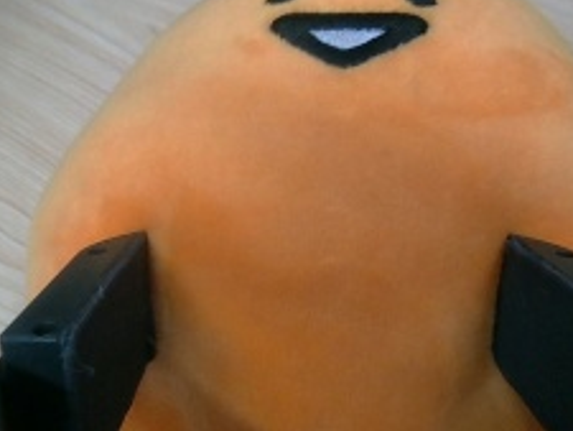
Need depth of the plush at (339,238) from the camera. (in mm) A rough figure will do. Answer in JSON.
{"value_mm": 94}
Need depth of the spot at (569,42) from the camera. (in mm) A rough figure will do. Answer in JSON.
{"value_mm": 225}
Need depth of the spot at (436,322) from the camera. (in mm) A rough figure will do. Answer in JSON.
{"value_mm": 93}
